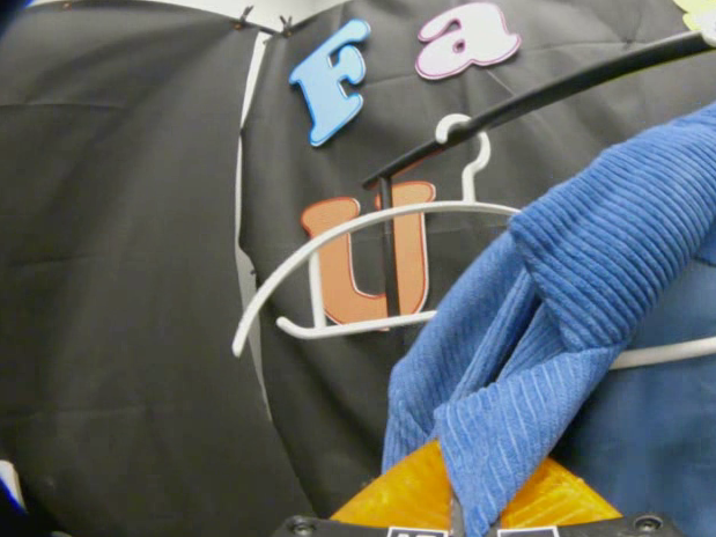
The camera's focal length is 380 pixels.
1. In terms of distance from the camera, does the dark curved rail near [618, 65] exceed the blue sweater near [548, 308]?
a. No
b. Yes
b
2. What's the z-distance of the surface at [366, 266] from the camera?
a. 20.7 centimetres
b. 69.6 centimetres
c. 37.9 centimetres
b
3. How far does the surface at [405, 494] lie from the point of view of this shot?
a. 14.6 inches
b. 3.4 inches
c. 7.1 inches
b
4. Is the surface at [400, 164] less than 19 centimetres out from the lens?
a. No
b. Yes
a
